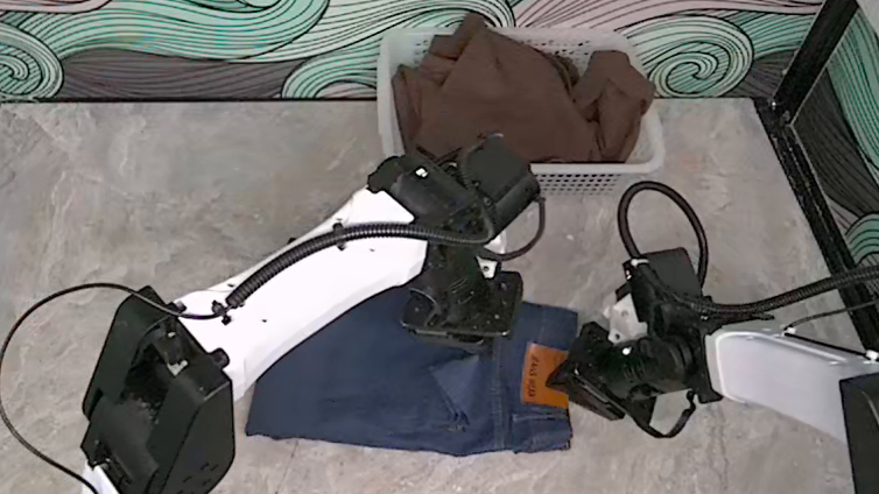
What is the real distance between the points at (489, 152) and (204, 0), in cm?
60.5
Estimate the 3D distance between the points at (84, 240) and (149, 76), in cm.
28.8
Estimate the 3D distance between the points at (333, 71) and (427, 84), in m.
0.167
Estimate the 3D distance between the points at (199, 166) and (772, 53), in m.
0.848
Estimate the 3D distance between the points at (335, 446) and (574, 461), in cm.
25.5
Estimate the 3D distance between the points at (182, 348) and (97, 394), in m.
0.066
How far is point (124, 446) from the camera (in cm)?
53.6
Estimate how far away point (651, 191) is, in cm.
91.6
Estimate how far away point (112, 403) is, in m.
0.547
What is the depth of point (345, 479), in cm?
88.9
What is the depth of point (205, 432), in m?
0.509
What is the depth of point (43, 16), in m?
1.179
